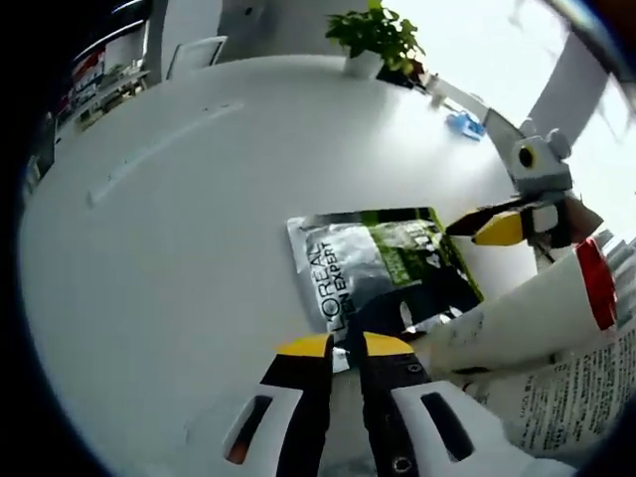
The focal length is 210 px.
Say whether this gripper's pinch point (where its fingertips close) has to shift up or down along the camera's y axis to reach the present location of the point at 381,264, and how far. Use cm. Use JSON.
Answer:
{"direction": "up", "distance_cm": 3.5}

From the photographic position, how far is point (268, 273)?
5.48 inches

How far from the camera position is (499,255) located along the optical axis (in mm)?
219

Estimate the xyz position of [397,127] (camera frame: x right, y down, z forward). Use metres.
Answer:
(0.115, -0.229, 0.356)

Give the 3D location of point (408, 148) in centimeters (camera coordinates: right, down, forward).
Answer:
(11.4, -15.7, 30.7)

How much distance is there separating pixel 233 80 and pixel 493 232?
2.067 feet

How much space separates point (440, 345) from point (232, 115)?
1.260 feet

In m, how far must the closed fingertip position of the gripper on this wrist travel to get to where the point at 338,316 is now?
0.01

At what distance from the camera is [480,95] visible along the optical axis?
4.266 ft

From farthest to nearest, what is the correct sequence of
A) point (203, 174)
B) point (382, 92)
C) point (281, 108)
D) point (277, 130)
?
point (382, 92)
point (281, 108)
point (277, 130)
point (203, 174)

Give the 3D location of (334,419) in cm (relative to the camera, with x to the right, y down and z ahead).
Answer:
(-0.3, 10.5, 9.5)

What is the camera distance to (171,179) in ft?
0.53

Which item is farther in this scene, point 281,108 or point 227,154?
point 281,108

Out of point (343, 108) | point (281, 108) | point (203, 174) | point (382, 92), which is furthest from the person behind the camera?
point (382, 92)

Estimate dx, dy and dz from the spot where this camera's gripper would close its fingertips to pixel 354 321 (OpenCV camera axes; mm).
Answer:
(13, 0, 9)

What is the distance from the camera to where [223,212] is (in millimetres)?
157

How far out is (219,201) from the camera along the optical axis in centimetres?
16.1

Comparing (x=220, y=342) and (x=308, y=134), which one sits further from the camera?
(x=308, y=134)

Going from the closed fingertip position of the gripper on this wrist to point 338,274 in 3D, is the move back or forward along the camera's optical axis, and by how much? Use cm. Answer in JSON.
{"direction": "forward", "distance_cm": 2.7}

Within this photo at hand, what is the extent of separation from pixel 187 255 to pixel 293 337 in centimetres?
9.9

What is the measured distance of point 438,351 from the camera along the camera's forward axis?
0.401 ft

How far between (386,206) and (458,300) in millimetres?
116

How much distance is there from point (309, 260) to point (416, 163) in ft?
0.76

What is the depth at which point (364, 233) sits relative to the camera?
0.586 feet

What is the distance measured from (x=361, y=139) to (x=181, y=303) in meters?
0.29

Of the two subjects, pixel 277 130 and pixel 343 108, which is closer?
pixel 277 130

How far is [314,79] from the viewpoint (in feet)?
1.52
